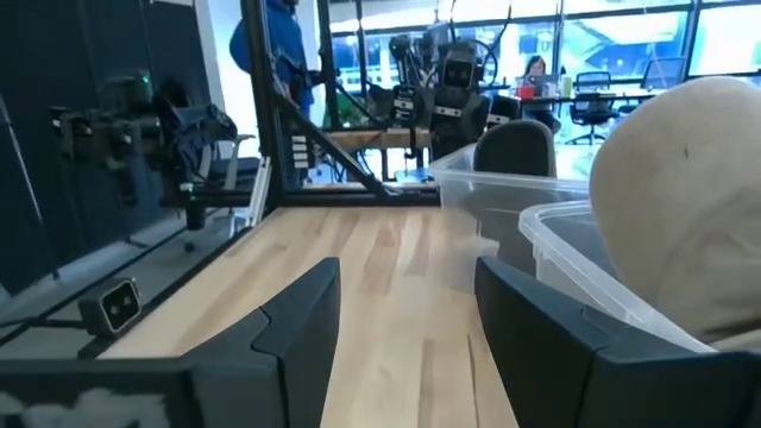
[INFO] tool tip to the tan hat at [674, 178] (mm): 204
